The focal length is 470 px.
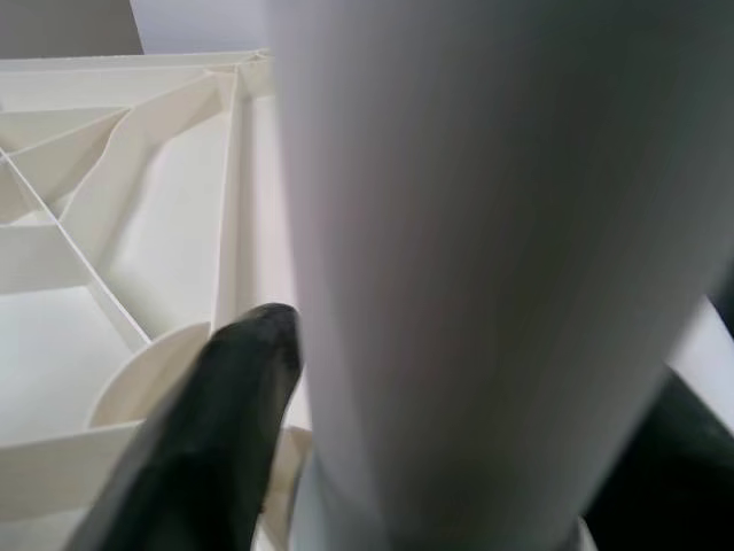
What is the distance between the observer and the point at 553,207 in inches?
1.80

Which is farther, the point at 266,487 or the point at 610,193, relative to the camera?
the point at 266,487

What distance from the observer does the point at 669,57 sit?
0.04 m

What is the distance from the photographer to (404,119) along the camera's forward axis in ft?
0.15

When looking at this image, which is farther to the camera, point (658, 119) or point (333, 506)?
point (333, 506)

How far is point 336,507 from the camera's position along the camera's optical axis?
6.4cm

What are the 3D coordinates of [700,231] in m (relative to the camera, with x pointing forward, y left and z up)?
(0.051, -0.036, 0.004)

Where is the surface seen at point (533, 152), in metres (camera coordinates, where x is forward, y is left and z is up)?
(0.044, -0.016, 0.011)

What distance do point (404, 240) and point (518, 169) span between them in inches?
0.54

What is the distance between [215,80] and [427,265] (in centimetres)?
37.8

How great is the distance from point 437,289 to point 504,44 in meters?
0.03

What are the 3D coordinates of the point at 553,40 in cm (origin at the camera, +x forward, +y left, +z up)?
(4.1, -1.6, 2.0)

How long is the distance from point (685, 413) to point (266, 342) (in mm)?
62

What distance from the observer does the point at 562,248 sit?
0.05 m

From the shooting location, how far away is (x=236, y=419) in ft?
0.21

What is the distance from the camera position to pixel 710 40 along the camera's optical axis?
0.134 feet

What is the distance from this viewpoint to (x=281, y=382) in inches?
2.95

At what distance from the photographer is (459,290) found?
0.05m

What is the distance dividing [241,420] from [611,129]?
0.184ft
